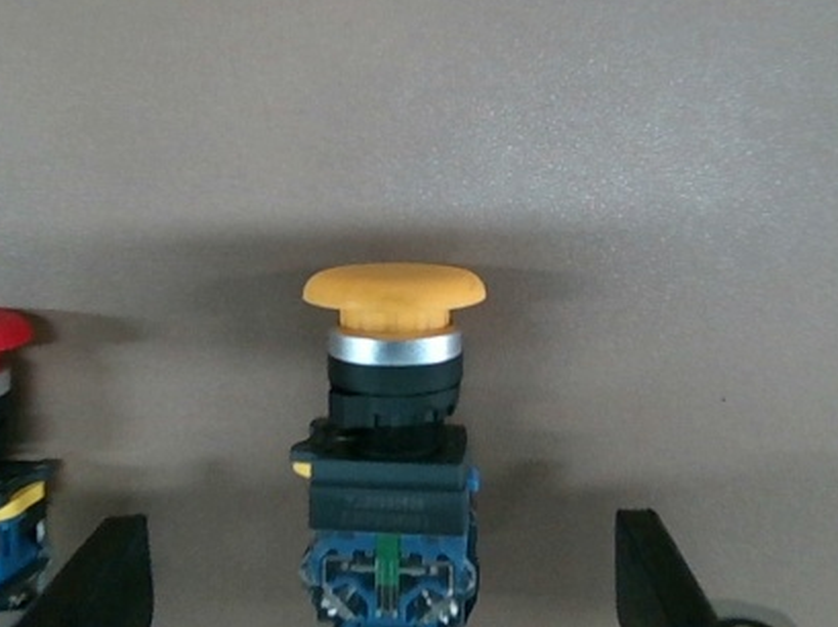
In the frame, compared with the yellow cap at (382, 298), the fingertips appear lower.
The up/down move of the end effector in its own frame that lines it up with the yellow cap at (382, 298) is 4.7 cm up.
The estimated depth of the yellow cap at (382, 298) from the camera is 16.6 cm.
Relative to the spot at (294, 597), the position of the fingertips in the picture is higher.
